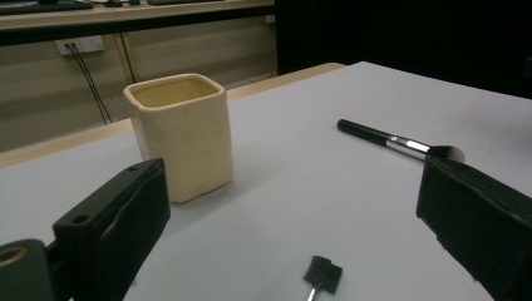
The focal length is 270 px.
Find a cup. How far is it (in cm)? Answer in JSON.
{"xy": [182, 134], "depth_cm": 24.0}
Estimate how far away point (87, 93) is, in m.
1.274
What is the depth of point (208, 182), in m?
0.285
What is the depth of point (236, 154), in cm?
36.0
